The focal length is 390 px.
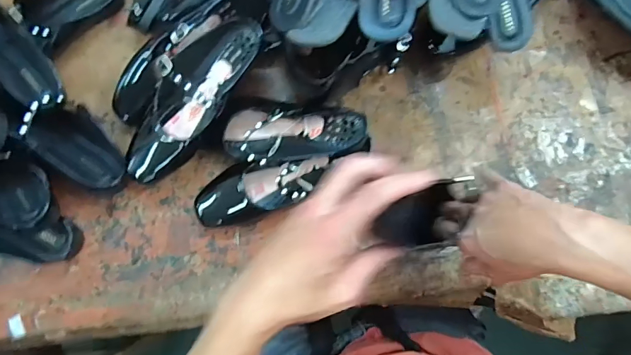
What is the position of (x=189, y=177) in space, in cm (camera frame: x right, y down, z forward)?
(-16.7, 0.0, 52.0)

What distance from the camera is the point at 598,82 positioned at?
51.8 cm

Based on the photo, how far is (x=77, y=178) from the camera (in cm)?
45.3

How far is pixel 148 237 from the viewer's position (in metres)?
0.51

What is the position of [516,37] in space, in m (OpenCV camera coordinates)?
(0.224, -0.156, 0.440)

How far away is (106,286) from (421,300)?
1.368ft

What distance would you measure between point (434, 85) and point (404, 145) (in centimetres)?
9.6

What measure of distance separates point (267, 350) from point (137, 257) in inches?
9.07

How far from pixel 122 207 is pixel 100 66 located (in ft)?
0.65

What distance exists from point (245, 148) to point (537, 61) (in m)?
0.40

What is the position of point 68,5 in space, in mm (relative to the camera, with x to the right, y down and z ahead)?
(-335, -233, 534)

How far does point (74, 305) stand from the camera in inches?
19.42

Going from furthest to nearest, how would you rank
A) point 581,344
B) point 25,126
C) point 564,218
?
point 581,344 → point 25,126 → point 564,218

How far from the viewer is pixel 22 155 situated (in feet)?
1.59

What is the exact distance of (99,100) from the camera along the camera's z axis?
53.8 centimetres

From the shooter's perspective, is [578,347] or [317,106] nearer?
[317,106]

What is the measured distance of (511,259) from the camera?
1.151ft

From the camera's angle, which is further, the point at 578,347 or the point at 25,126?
the point at 578,347

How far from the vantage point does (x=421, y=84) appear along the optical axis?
1.767ft

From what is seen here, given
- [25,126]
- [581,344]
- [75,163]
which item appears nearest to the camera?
[25,126]

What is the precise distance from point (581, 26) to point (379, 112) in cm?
29.7

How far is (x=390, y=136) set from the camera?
1.710 ft

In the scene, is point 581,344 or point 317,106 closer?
point 317,106
